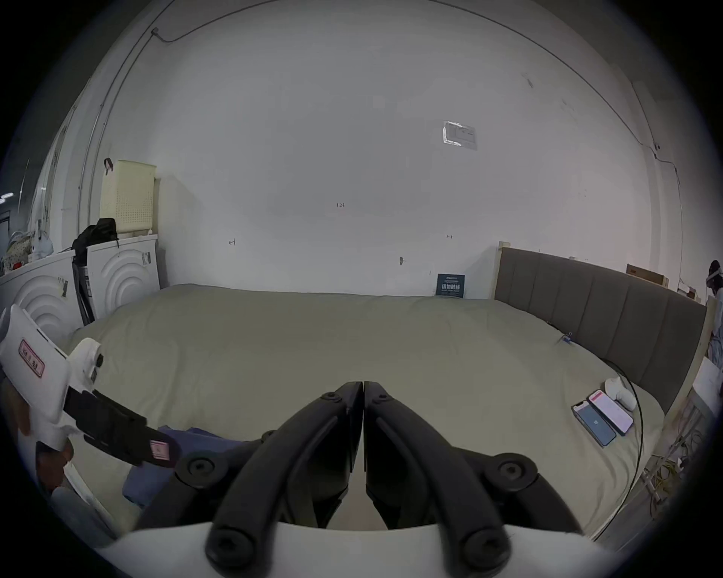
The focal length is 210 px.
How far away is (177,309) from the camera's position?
27.34 inches

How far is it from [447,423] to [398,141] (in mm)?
1224

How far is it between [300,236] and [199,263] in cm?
71.0

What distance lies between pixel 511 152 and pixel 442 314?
1179mm

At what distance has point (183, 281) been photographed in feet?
3.659

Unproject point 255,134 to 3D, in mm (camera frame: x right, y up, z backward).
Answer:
(-603, 887, -915)

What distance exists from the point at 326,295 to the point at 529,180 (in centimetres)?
150.1

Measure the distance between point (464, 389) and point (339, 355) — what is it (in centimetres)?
31.0

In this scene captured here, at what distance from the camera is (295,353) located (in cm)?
51.7

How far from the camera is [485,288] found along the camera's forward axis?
1.188 meters

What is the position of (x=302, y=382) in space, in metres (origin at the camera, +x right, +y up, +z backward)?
(-0.122, -0.195, -0.410)

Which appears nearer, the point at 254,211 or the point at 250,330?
the point at 250,330

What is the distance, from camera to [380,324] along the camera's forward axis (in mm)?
727

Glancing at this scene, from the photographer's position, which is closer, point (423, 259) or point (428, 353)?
point (428, 353)

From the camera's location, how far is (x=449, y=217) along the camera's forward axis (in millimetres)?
1079

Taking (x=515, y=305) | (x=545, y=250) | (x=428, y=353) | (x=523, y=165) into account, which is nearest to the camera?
(x=428, y=353)

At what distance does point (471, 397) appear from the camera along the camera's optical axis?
37.1 centimetres

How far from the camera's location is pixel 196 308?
742mm

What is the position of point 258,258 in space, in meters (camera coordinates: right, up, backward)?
(-0.578, 0.173, -1.102)

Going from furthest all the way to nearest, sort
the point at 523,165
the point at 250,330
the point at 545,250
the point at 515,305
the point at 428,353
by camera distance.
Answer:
the point at 545,250 → the point at 523,165 → the point at 515,305 → the point at 250,330 → the point at 428,353

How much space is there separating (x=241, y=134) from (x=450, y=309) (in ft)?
4.859

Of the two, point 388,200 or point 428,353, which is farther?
point 388,200

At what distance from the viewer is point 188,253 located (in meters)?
1.071
